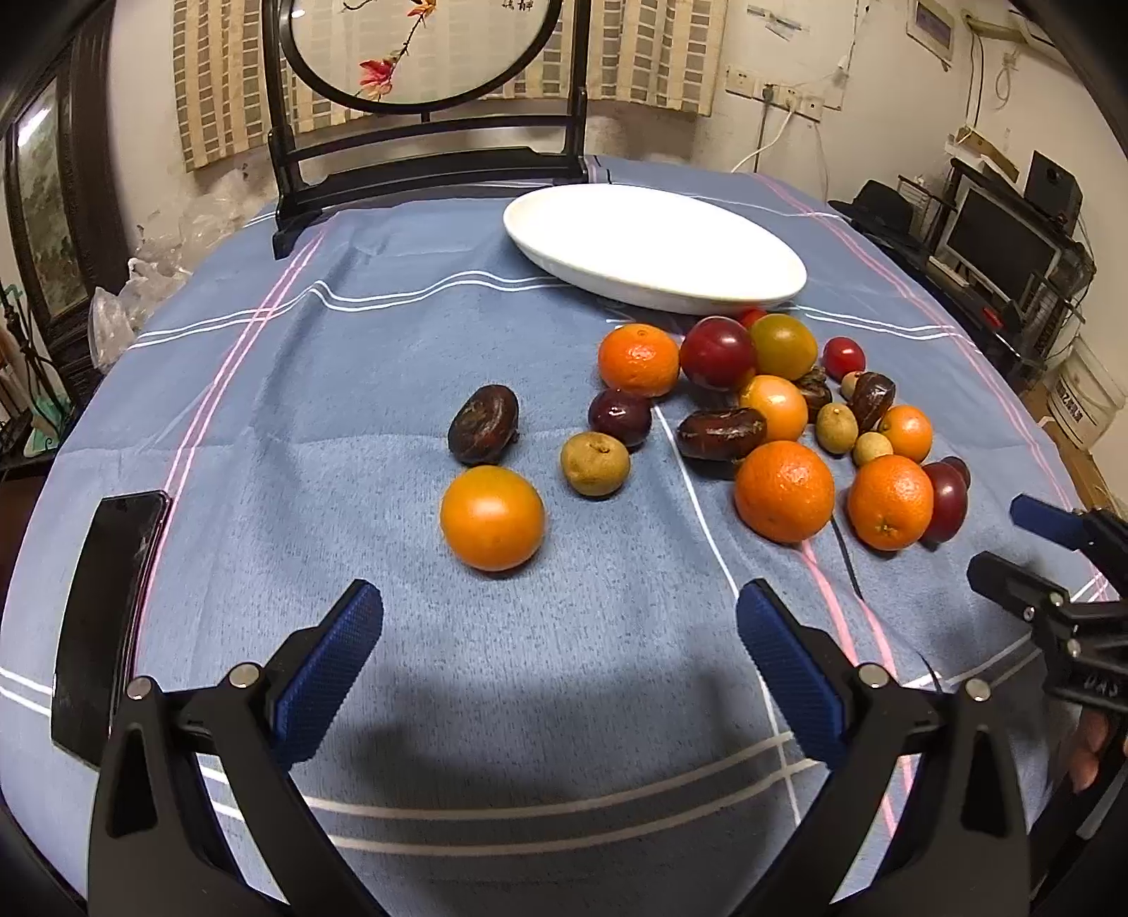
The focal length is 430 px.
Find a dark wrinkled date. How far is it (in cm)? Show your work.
Location: (485, 424)
Opposite edges: (458, 462), (513, 391)
Span in pixels = sqrt((513 - 458)**2 + (462 - 391)**2) = 90 px
Actual span ~ 3.9 cm
Depth = focal length * actual span / span in pixels = 430 * 3.9 / 90 = 18.6 cm
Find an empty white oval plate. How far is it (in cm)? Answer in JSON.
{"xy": [656, 247], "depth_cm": 34.6}
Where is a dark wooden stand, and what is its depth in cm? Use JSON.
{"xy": [424, 163], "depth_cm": 38.9}
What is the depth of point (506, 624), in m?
0.15
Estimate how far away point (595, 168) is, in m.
0.51
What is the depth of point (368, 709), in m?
0.12
